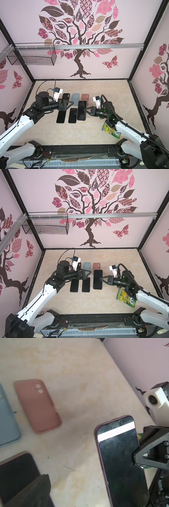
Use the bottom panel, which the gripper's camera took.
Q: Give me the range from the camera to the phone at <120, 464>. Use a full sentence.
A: From the lens, the phone at <120, 464> is about 19.3 cm away.
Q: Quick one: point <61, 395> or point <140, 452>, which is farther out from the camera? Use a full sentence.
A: Of the pair point <140, 452> and point <61, 395>, the one farther out is point <61, 395>.
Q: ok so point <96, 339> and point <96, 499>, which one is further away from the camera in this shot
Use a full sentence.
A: When point <96, 339> and point <96, 499> are compared by camera distance, the farther is point <96, 339>.
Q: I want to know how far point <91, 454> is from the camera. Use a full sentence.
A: The distance between the lens and point <91, 454> is 39.9 cm.
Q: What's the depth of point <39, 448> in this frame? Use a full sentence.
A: The camera sees point <39, 448> at a depth of 34.2 cm.
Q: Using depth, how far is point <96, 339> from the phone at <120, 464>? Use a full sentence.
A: The estimated distance from the phone at <120, 464> to point <96, 339> is 72.9 cm.
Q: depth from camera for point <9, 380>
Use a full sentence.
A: Point <9, 380> appears at a camera distance of 37.5 cm.
